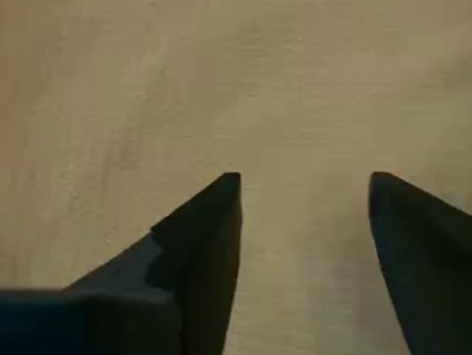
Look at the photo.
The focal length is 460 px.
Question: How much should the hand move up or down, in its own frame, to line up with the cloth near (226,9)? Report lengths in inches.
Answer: 1.4 in up

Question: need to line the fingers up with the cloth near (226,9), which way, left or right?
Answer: left

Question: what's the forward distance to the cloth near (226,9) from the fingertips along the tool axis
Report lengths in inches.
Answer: 2.3 in

